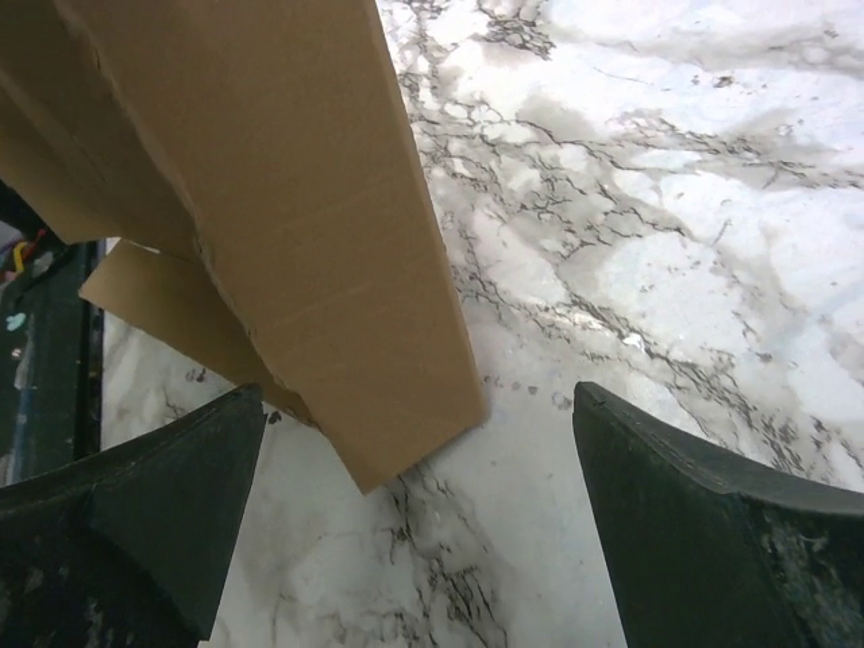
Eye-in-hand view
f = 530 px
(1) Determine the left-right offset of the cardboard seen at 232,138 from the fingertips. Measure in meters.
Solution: Left by 0.041 meters.
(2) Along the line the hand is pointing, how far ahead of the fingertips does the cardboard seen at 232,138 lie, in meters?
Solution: 0.032 meters.
